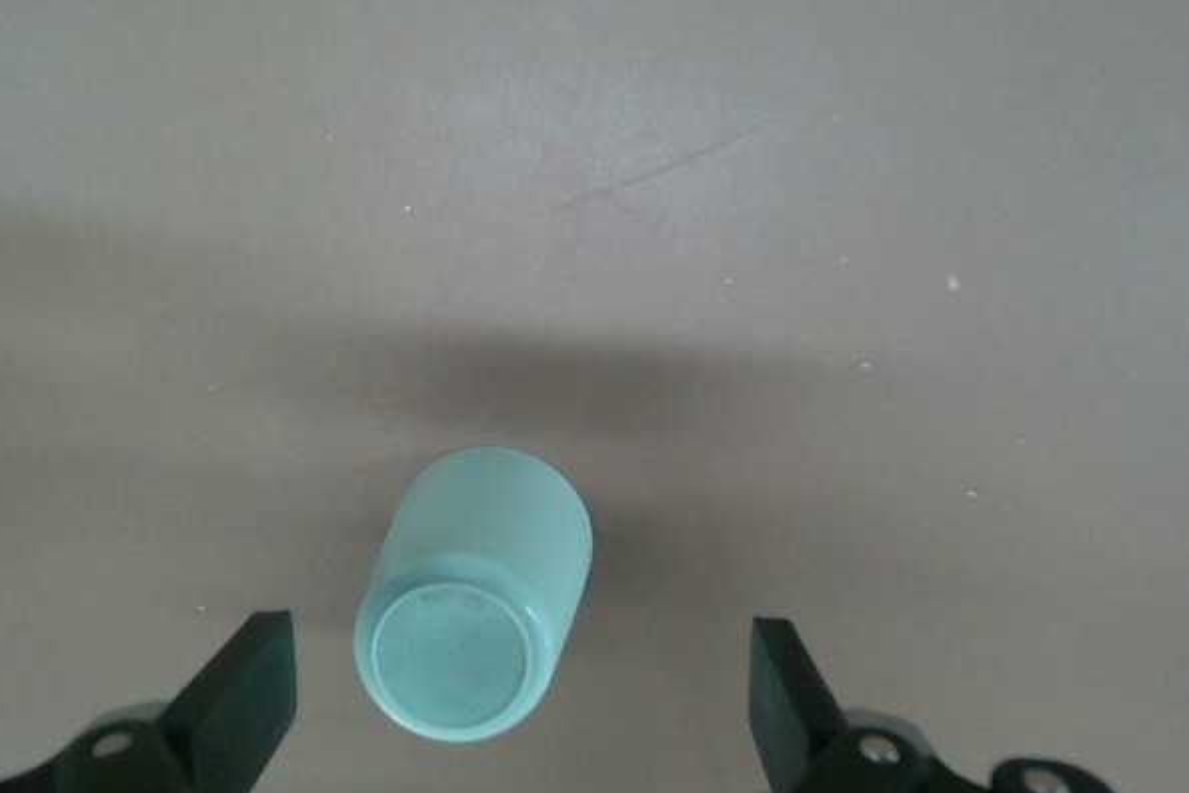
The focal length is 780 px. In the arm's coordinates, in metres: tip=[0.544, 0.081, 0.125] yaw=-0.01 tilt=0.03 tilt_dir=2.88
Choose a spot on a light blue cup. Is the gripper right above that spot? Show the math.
Light blue cup: at (471, 599)
Where the gripper would land: (554, 496)
Error right in the picture ≈ -0.019 m
Error up in the picture ≈ -0.011 m
Picture right, in the arm's axes = (cos(yaw), sin(yaw)) = (cos(-0.01), sin(-0.01)) = (1.000, -0.010)
Picture up, in the arm's axes = (-sin(yaw), cos(yaw)) = (0.010, 1.000)
Move = error right × picture right + error up × picture up = -0.019 × (1.000, -0.010) + (-0.011) × (0.010, 1.000) = (-0.019, -0.011) m
Target = tip + move = (0.544, 0.081) + (-0.019, -0.011) = (0.525, 0.070) m
Distance to move = √((-0.019)² + (-0.011)²) = 0.022 m
Lined up (within 0.02 m)? 0.022 ≥ 0.02, so no
